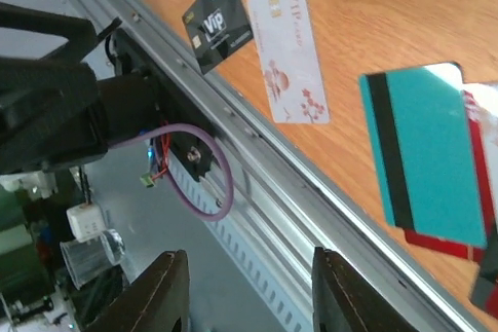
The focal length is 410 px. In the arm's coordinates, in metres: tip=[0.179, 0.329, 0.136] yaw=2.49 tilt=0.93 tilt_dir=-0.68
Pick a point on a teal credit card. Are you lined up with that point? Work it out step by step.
Teal credit card: pixel (418, 126)
Where the gripper would land if it went straight down: (497, 134)
Offset right in the image ≈ -0.034 m
Offset up in the image ≈ -0.010 m
Image right, in the arm's axes = (cos(yaw), sin(yaw)) = (cos(2.49), sin(2.49)) = (-0.795, 0.606)
Image up, in the arm's axes = (-sin(yaw), cos(yaw)) = (-0.606, -0.795)
Move = offset right × image right + offset up × image up = -0.034 × (-0.795, 0.606) + (-0.010) × (-0.606, -0.795) = (0.033, -0.013) m
Target = tip + move = (0.179, 0.329) + (0.033, -0.013) = (0.212, 0.316) m
Distance to move = √(0.033² + (-0.013)²) = 0.035 m
Lined up (within 0.02 m)? 0.035 ≥ 0.02, so no
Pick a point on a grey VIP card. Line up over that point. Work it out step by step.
Grey VIP card: pixel (217, 24)
Where the gripper would land if it went straight down: (497, 134)
Offset right in the image ≈ -0.204 m
Offset up in the image ≈ 0.015 m
Image right, in the arm's axes = (cos(yaw), sin(yaw)) = (cos(2.49), sin(2.49)) = (-0.795, 0.606)
Image up, in the arm's axes = (-sin(yaw), cos(yaw)) = (-0.606, -0.795)
Move = offset right × image right + offset up × image up = -0.204 × (-0.795, 0.606) + 0.015 × (-0.606, -0.795) = (0.153, -0.136) m
Target = tip + move = (0.179, 0.329) + (0.153, -0.136) = (0.332, 0.193) m
Distance to move = √(0.153² + (-0.136)²) = 0.205 m
Lined up to begin with (within 0.02 m)? 0.205 ≥ 0.02, so no
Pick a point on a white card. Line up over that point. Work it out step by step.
White card: pixel (278, 15)
Where the gripper would land if it went straight down: (497, 134)
Offset right in the image ≈ -0.134 m
Offset up in the image ≈ 0.030 m
Image right, in the arm's axes = (cos(yaw), sin(yaw)) = (cos(2.49), sin(2.49)) = (-0.795, 0.606)
Image up, in the arm's axes = (-sin(yaw), cos(yaw)) = (-0.606, -0.795)
Move = offset right × image right + offset up × image up = -0.134 × (-0.795, 0.606) + 0.030 × (-0.606, -0.795) = (0.088, -0.105) m
Target = tip + move = (0.179, 0.329) + (0.088, -0.105) = (0.267, 0.224) m
Distance to move = √(0.088² + (-0.105)²) = 0.137 m
Lined up to begin with (within 0.02 m)? 0.137 ≥ 0.02, so no
